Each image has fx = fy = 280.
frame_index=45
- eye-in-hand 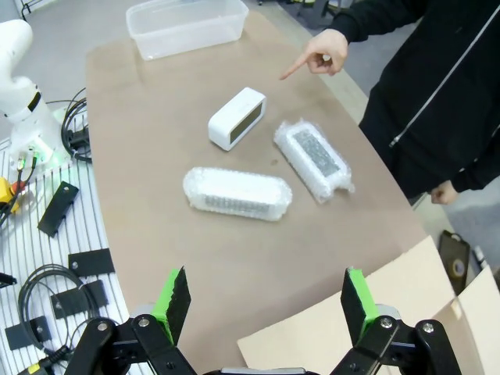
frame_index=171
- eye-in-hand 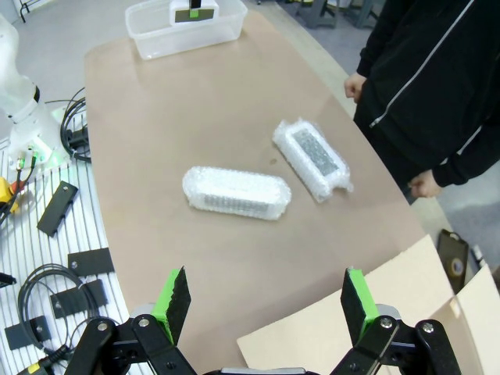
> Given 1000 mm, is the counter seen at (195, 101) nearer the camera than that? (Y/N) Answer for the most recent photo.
Y.
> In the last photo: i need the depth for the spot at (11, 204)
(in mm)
574
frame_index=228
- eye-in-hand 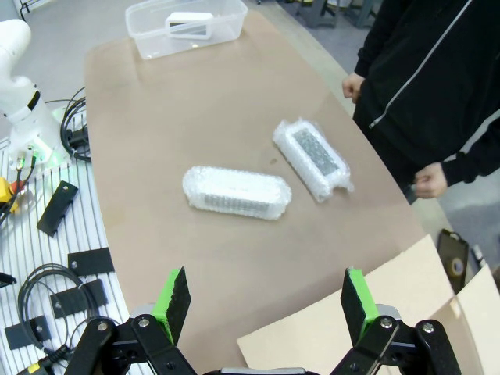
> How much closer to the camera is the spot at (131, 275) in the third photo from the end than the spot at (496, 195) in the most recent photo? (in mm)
1187
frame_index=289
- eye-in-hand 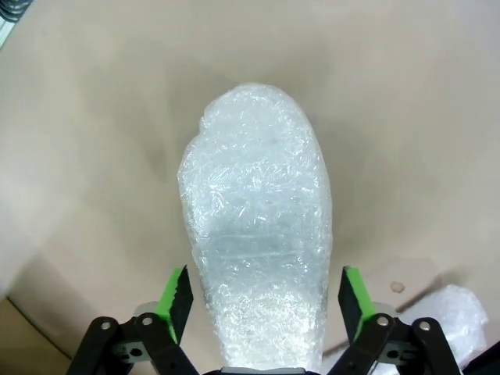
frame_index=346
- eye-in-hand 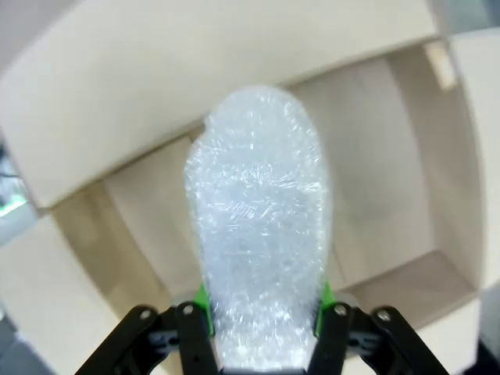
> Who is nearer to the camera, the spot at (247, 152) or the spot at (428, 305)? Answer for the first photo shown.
spot at (428, 305)
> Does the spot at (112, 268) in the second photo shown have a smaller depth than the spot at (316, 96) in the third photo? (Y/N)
Y.
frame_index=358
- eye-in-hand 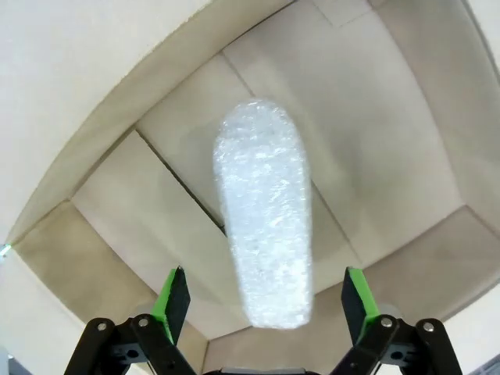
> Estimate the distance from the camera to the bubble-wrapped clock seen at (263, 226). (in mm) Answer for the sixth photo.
179
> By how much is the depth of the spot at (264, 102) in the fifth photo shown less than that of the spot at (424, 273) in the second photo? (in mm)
261
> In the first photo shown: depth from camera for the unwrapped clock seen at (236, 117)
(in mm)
527
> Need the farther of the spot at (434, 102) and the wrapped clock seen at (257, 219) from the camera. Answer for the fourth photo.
spot at (434, 102)
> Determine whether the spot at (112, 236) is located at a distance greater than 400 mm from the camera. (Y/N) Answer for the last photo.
N.
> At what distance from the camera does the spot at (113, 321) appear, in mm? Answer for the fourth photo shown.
100
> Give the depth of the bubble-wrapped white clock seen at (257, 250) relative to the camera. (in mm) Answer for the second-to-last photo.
113
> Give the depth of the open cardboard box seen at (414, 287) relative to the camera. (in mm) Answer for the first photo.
360
